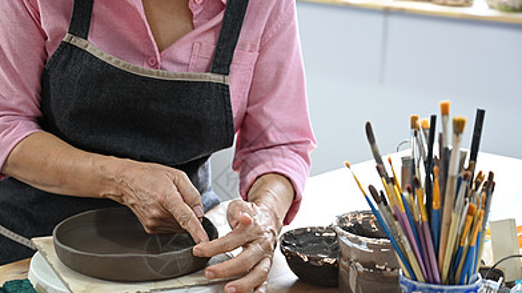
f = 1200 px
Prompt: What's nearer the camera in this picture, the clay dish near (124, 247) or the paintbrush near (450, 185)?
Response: Out of the clay dish near (124, 247) and the paintbrush near (450, 185), closest to the camera is the paintbrush.

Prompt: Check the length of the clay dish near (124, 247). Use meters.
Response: A ruler laid along the clay dish near (124, 247) would read about 0.197 m.

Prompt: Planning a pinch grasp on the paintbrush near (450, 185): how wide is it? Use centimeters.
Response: A grasp on the paintbrush near (450, 185) requires a jaw opening of about 0.9 cm.

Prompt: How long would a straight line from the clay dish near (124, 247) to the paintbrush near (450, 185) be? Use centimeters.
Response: Straight-line distance, the clay dish near (124, 247) to the paintbrush near (450, 185): 47.8 cm.

